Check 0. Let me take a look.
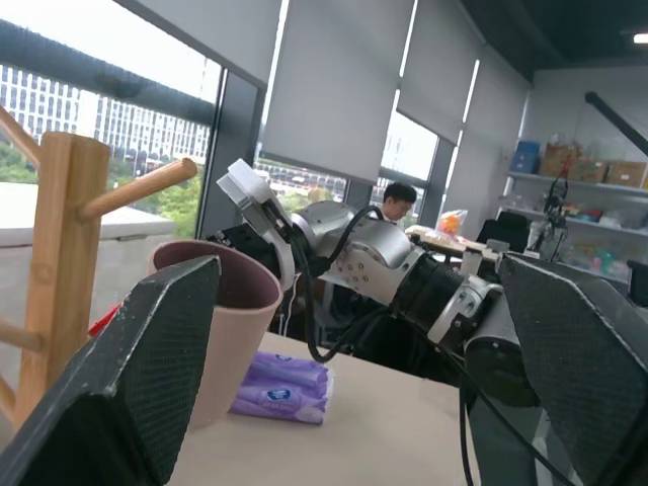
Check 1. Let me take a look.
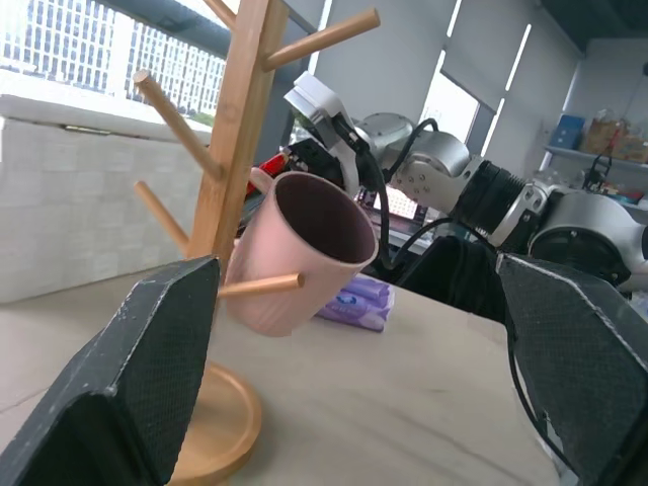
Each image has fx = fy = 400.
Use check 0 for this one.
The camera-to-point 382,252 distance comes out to 0.343 metres.
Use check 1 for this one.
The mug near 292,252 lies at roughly 0.227 metres from the camera.
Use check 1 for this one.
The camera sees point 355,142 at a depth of 0.308 metres.
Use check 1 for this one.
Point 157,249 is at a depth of 0.489 metres.
